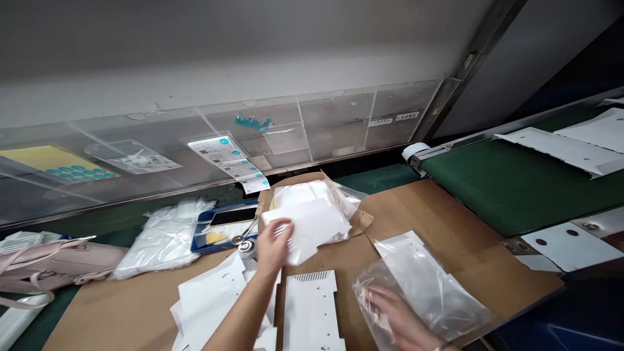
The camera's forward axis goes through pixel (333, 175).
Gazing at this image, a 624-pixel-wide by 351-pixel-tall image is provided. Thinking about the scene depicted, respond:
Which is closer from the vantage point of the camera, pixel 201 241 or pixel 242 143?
pixel 242 143

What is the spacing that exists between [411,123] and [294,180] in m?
0.554

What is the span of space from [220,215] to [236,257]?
26.2 centimetres

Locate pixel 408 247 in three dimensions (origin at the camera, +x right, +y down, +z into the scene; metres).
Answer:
(0.238, 0.304, 0.490)

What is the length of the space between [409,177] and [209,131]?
0.774 metres

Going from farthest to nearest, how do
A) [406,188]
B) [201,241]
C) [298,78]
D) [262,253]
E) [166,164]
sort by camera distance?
1. [406,188]
2. [201,241]
3. [166,164]
4. [298,78]
5. [262,253]

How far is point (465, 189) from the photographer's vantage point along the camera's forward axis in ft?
1.355

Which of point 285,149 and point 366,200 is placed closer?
point 285,149

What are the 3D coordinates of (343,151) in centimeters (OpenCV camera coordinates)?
(3.9, -12.1, 60.9)

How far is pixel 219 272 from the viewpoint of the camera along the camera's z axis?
432mm

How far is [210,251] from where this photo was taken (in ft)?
1.738

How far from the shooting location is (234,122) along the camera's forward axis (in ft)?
1.277

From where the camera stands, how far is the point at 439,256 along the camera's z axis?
518 mm

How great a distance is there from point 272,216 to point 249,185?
32.2 cm

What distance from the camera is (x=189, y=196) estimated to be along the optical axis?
0.677m

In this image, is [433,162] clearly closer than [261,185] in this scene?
Yes

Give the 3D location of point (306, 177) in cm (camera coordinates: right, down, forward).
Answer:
(-11.8, 1.2, 68.0)

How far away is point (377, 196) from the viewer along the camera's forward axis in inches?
27.58

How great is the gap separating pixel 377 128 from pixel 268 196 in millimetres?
531

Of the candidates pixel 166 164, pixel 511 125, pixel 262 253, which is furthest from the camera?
pixel 511 125

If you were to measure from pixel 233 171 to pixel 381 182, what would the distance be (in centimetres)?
61.0

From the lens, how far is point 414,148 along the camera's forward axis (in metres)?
0.532

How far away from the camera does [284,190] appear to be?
658 mm
